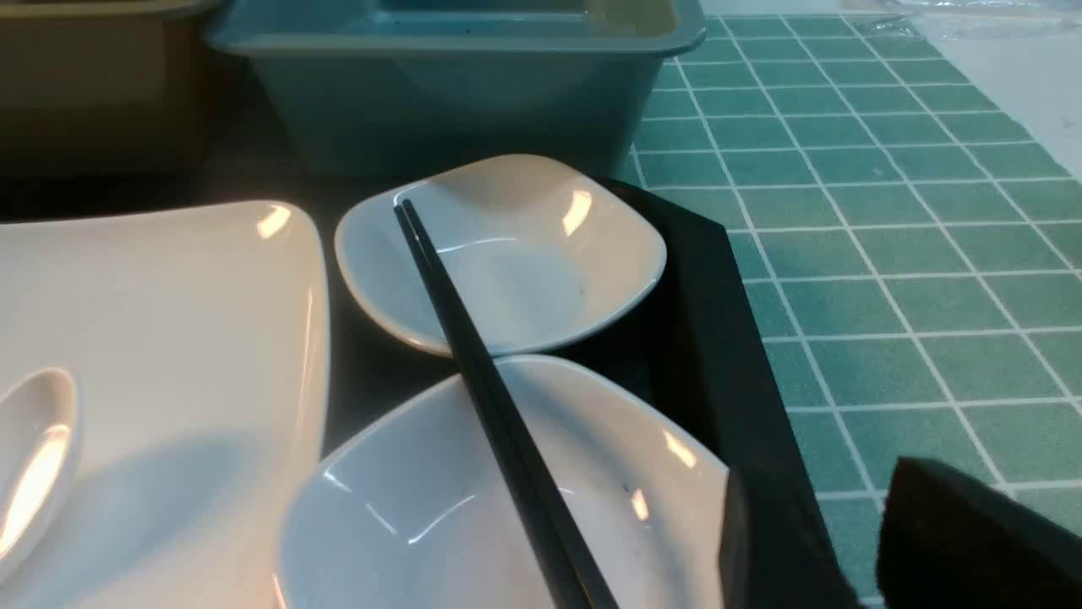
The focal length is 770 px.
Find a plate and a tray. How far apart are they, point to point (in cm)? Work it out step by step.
Plate: at (550, 250), depth ≈ 34.5 cm
Tray: at (678, 352), depth ≈ 27.7 cm
Gap in the image plane ≈ 6.3 cm
Depth gap = 34.5 - 27.7 = 6.8 cm
Total distance = sqrt(gap in the image plane^2 + depth gap^2) = sqrt(6.3^2 + 6.8^2) = 9.3 cm
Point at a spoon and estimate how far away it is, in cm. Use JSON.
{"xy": [39, 404], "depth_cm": 28.1}
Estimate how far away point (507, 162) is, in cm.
36.6
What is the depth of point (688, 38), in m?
0.339
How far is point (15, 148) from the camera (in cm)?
35.5
